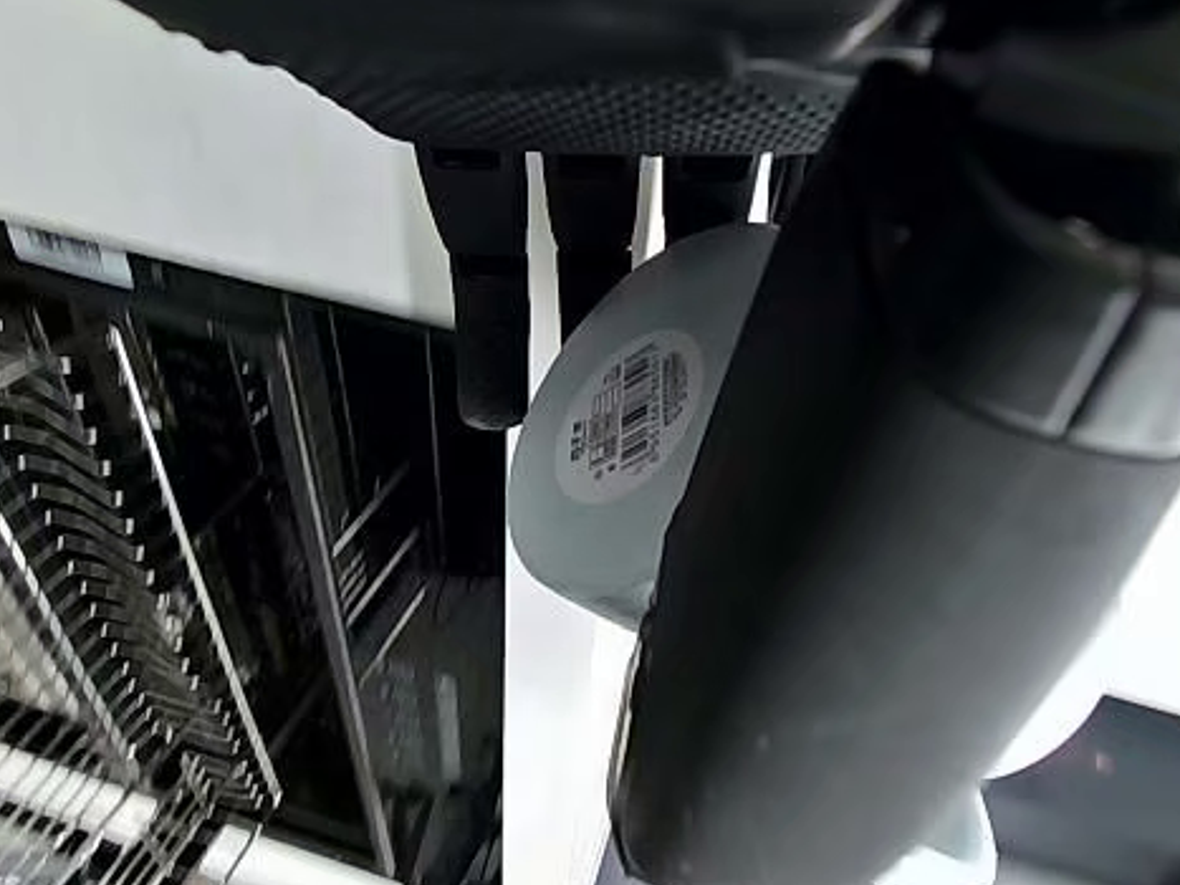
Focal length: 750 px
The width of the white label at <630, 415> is 2.8 centimeters.
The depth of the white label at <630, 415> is 10.3 centimeters.
